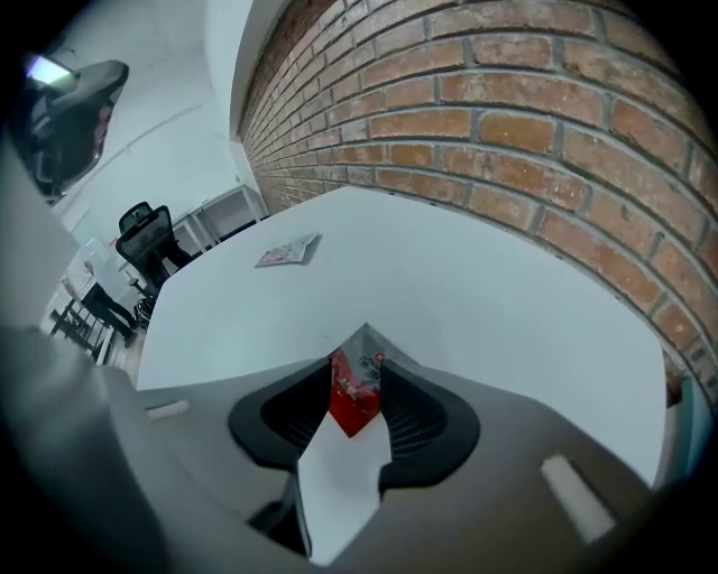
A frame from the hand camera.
what depth is the pale packet at (x=286, y=251) at
[a] 11.1 cm
[b] 50.5 cm
[c] 23.7 cm
c
How far back from the lens is the spot at pixel (x=453, y=151)?
[a] 3.6 cm
[b] 6.4 cm
[c] 20.8 cm
[d] 11.6 cm
c
Which object has the greater depth, the spot at pixel (x=266, y=232) or the spot at pixel (x=319, y=233)?
[a] the spot at pixel (x=319, y=233)
[b] the spot at pixel (x=266, y=232)
b
